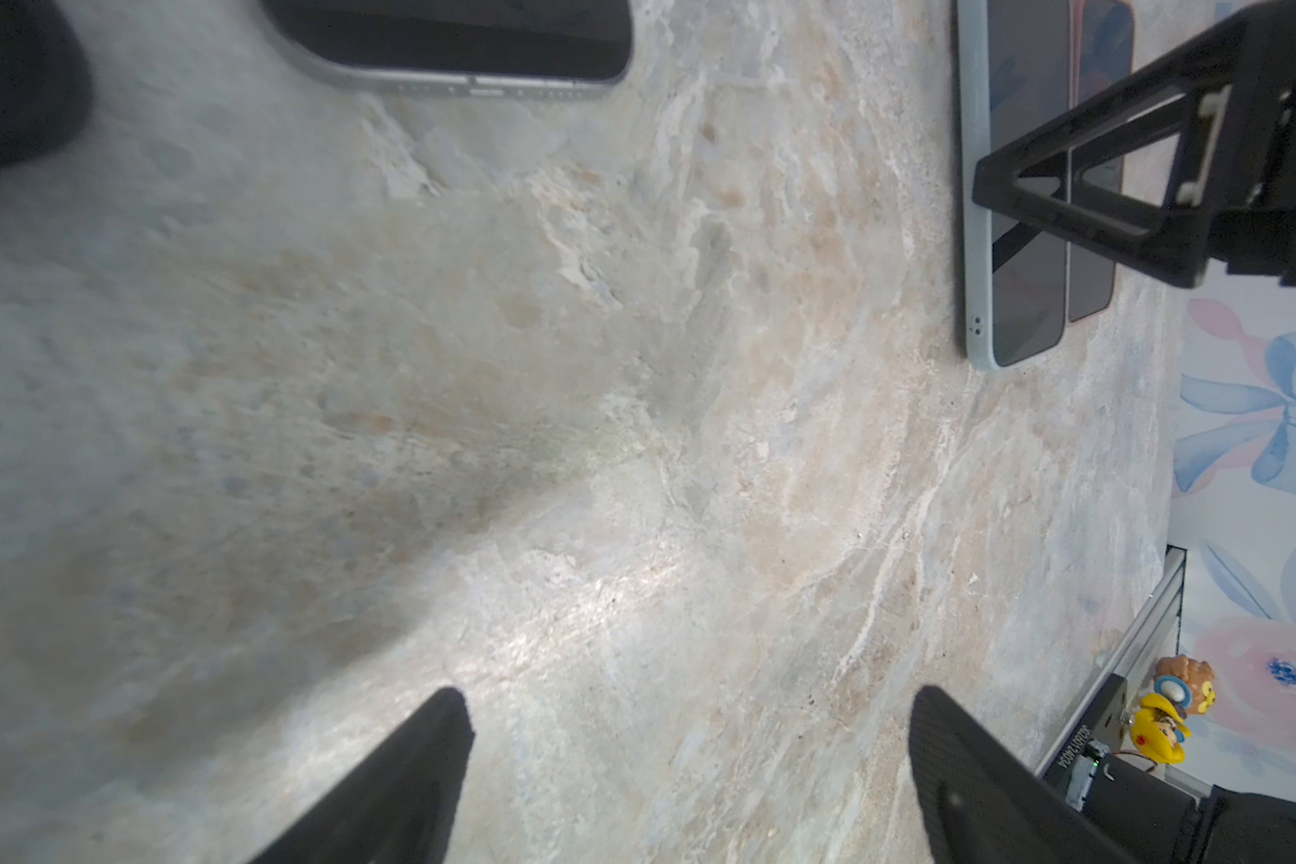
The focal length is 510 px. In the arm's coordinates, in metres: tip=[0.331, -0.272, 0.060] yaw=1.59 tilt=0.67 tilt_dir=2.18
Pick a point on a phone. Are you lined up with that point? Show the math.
Phone: pixel (463, 28)
Where the gripper would land if lowered straight down: (580, 609)
Offset right in the picture ≈ -0.026 m
Offset up in the picture ≈ 0.122 m
Picture right, in the arm's axes = (cos(yaw), sin(yaw)) = (cos(1.59), sin(1.59)) = (-0.019, 1.000)
Picture up, in the arm's axes = (-sin(yaw), cos(yaw)) = (-1.000, -0.019)
Move = offset right · picture right + offset up · picture up = -0.026 · (-0.019, 1.000) + 0.122 · (-1.000, -0.019) = (-0.122, -0.028) m
Goal = tip + move = (0.331, -0.272) + (-0.122, -0.028) = (0.209, -0.300) m
Distance to move = √((-0.122)² + (-0.028)²) = 0.125 m
Lined up (within 0.02 m)? 0.125 ≥ 0.02, so no
